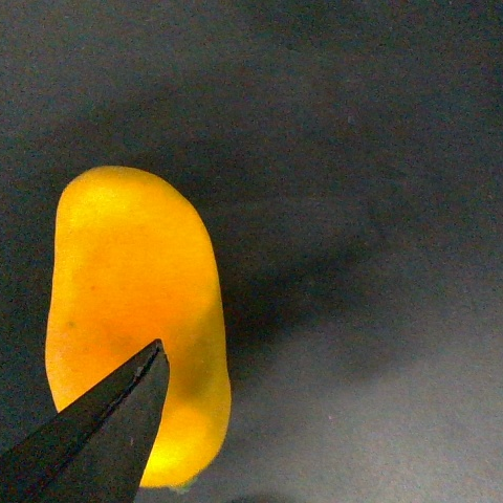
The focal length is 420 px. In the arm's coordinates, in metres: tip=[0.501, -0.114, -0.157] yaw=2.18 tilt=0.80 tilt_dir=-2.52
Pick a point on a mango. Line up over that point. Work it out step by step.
Mango: pixel (131, 314)
Spot straight below the gripper: (312, 360)
Error right in the image ≈ -0.059 m
Error up in the image ≈ 0.011 m
Image right, in the arm's axes = (cos(yaw), sin(yaw)) = (cos(2.18), sin(2.18)) = (-0.572, 0.820)
Image up, in the arm's axes = (-sin(yaw), cos(yaw)) = (-0.820, -0.572)
Move = error right * image right + error up * image up = -0.059 * (-0.572, 0.820) + 0.011 * (-0.820, -0.572) = (0.025, -0.055) m
Goal = tip + move = (0.501, -0.114) + (0.025, -0.055) = (0.526, -0.169) m
Distance to move = sqrt(0.025^2 + (-0.055)^2) = 0.060 m
Lined up before moving (within 0.02 m)? 0.060 >= 0.02, so no
